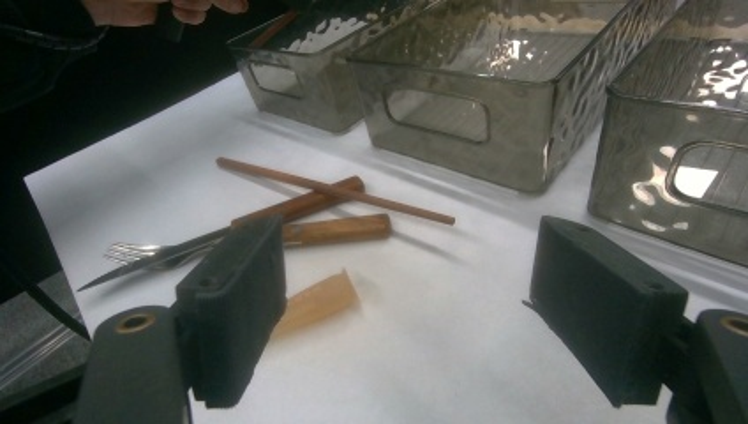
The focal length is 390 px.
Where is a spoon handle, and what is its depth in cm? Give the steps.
Position in the image: (318, 299)
Endpoints: (302, 289), (318, 323)
Span in the image = √((318 − 302)² + (323 − 289)²) = 38 px
True span ≈ 2.0 cm
Distance = focal length × true span ÷ span in the image = 390 × 2.0 ÷ 38 = 20.5 cm
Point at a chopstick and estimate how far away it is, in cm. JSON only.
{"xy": [336, 189], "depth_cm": 27.4}
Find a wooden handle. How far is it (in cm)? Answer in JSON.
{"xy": [336, 230], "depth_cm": 24.3}
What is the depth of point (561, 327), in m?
0.088
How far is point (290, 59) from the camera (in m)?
0.325
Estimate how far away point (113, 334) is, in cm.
6.1
